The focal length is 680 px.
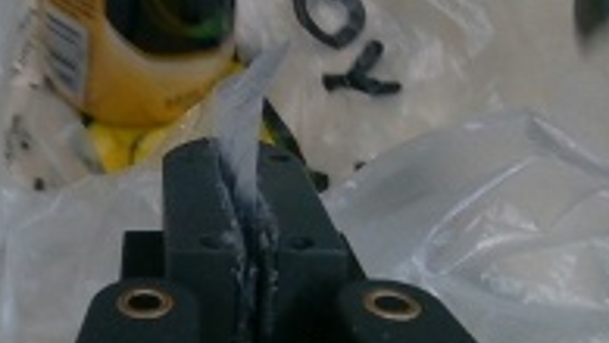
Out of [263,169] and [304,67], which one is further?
[304,67]

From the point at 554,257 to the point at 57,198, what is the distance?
129 millimetres

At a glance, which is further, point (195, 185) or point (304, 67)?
point (304, 67)

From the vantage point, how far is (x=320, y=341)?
78mm

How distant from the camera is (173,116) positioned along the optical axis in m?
0.192

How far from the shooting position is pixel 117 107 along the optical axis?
0.183 m

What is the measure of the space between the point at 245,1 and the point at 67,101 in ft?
0.218

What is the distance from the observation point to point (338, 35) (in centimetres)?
22.5

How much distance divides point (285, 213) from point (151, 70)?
100mm

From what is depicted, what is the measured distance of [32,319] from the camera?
6.55 inches

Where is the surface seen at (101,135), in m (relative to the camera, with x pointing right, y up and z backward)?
(-0.058, 0.010, -0.189)

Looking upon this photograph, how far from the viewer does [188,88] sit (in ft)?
0.607

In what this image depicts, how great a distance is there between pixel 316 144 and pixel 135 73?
0.203ft

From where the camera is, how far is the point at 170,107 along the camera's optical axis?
188 millimetres

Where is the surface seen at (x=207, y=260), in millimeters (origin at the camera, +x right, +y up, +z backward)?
(-11, -10, -76)

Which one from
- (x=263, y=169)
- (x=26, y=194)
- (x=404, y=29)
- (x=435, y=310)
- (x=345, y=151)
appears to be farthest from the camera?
(x=404, y=29)

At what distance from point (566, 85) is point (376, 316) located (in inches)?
7.53

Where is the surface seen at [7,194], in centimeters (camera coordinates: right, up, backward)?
(-8.3, -0.7, -17.9)

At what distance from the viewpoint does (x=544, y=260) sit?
0.605 feet

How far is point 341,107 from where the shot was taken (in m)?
0.215

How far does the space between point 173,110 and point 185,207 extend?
11.1 cm

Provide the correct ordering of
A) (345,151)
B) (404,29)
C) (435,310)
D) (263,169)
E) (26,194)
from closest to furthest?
(435,310) → (263,169) → (26,194) → (345,151) → (404,29)
